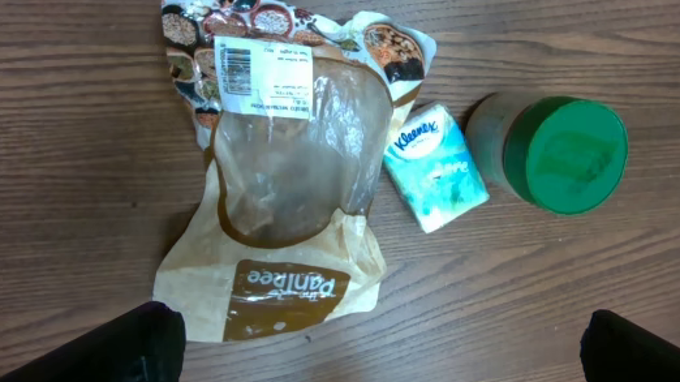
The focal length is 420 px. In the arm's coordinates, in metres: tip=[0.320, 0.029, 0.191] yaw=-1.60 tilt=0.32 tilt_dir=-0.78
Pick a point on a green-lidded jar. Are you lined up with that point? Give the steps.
Green-lidded jar: at (550, 146)
Spot straight below the gripper: (317, 176)
Error right in the picture ≈ 0.122 m
Error up in the picture ≈ 0.022 m
Picture right, in the arm's axes = (cos(yaw), sin(yaw)) = (cos(-1.60), sin(-1.60)) = (-0.029, -1.000)
Picture up, in the arm's axes = (-sin(yaw), cos(yaw)) = (1.000, -0.029)
Move = error right * picture right + error up * picture up = 0.122 * (-0.029, -1.000) + 0.022 * (1.000, -0.029) = (0.018, -0.123) m
New position = tip + move = (0.320, 0.029) + (0.018, -0.123) = (0.338, -0.094) m
Length of the move = sqrt(0.018^2 + (-0.123)^2) = 0.124 m
Lined up (within 0.02 m)? 0.124 >= 0.02, so no
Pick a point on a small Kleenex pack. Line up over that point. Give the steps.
Small Kleenex pack: at (427, 159)
Spot straight below the gripper: (317, 176)
Error right in the picture ≈ 0.072 m
Error up in the picture ≈ 0.006 m
Picture right, in the arm's axes = (cos(yaw), sin(yaw)) = (cos(-1.60), sin(-1.60)) = (-0.029, -1.000)
Picture up, in the arm's axes = (-sin(yaw), cos(yaw)) = (1.000, -0.029)
Move = error right * picture right + error up * picture up = 0.072 * (-0.029, -1.000) + 0.006 * (1.000, -0.029) = (0.004, -0.072) m
New position = tip + move = (0.320, 0.029) + (0.004, -0.072) = (0.324, -0.043) m
Length of the move = sqrt(0.004^2 + (-0.072)^2) = 0.072 m
Lined up to begin with (within 0.02 m)? 0.072 >= 0.02, so no
